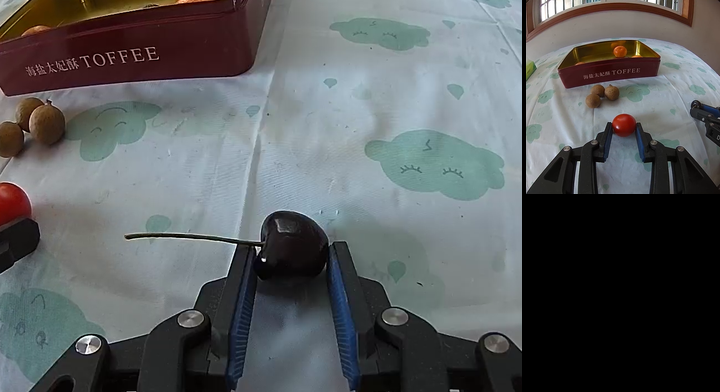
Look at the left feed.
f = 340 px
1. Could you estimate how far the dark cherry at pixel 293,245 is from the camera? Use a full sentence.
The range from the camera to the dark cherry at pixel 293,245 is 10.9 cm.
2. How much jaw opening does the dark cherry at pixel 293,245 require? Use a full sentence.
Edge to edge, the dark cherry at pixel 293,245 spans 2.3 cm.
